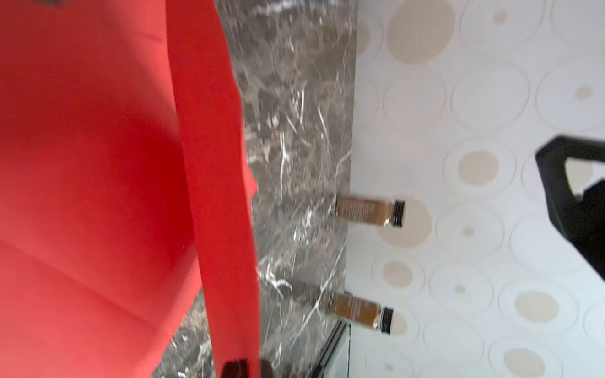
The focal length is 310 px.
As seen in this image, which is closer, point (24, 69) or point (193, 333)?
point (24, 69)

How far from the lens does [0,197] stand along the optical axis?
0.108 metres

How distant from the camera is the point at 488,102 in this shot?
579 millimetres

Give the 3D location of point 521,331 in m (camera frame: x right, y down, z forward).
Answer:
(0.388, 0.244, 0.633)

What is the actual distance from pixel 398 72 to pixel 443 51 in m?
0.072

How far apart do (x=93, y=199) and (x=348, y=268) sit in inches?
25.54

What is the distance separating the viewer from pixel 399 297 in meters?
0.706

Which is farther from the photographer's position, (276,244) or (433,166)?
(433,166)

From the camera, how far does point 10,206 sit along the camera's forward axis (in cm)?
11.2

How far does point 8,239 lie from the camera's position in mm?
112

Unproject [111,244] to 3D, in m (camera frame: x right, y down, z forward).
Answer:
(-0.109, 0.030, 0.159)

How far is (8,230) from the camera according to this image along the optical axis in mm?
111

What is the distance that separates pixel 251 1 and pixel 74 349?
0.274 meters

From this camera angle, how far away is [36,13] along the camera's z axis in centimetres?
11.7

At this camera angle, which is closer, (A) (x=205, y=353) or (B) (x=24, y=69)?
(B) (x=24, y=69)

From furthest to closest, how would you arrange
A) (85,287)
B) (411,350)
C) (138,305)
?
(411,350) → (138,305) → (85,287)

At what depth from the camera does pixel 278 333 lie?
15.34 inches

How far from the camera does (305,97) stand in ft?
1.285

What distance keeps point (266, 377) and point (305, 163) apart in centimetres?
33.7

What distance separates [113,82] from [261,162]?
167mm

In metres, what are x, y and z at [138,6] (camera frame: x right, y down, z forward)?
(-0.094, -0.098, 0.164)

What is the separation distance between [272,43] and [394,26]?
0.376m

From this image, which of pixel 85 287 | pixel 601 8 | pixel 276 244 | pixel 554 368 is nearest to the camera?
pixel 85 287
